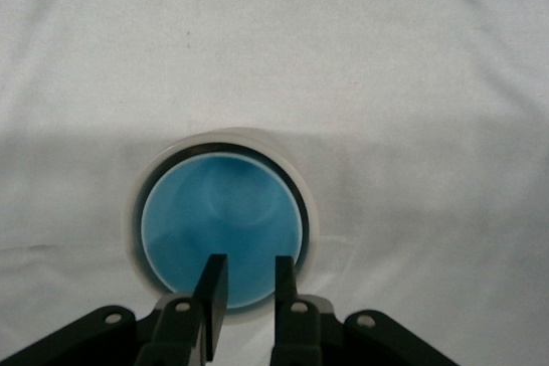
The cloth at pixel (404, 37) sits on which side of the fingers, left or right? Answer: Right, judging by the image.
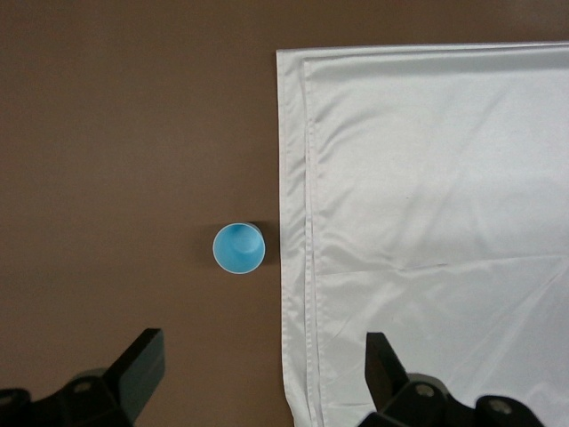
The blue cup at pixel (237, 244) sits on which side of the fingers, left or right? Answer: Left, judging by the image.
